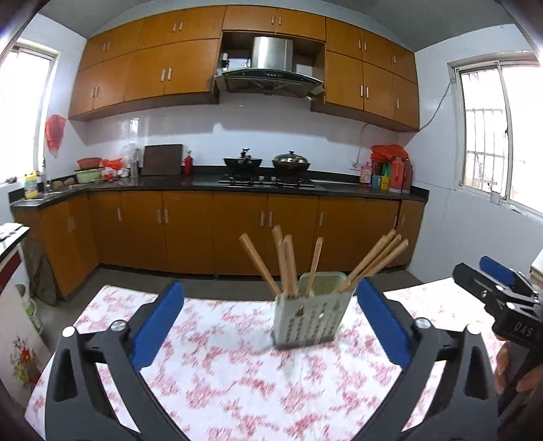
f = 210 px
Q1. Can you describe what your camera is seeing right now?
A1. A kitchen with brown cabinets, a dark countertop and a range hood is seen behind a table with a floral cover, where a pale container of wooden sticks stands between my gripper's fingers.

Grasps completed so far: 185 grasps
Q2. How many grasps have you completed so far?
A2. I have completed 185 grasps so far.

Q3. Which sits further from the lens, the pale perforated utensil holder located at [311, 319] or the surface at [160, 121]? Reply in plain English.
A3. The surface at [160, 121] is more distant.

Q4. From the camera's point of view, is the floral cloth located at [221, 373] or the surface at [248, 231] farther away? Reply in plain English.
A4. Farther: the surface at [248, 231]

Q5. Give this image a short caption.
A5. Gripper facing a kitchen table

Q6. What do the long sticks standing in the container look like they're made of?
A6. They look like they're made of wood.

